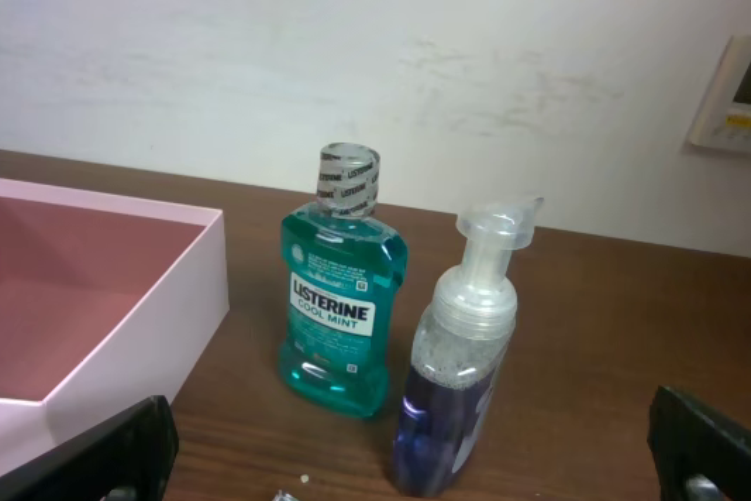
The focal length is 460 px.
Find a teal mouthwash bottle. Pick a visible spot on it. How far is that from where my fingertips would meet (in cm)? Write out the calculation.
Where the fingertips would meet: pixel (393, 421), depth ≈ 9.5 cm
Teal mouthwash bottle: pixel (344, 253), depth ≈ 24.5 cm
Ahead = object depth - fingertip depth = 24.5 - 9.5 = 15.0 cm
Right of the fingertips ≈ -2.7 cm
Down from the fingertips ≈ -3.5 cm
Straight-line distance = √(ahead² + right² + down²) = √(15.0² + (-2.7)² + (-3.5)²) = 15.6 cm
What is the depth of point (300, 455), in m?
0.280
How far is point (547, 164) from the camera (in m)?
0.587
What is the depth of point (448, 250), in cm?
53.3
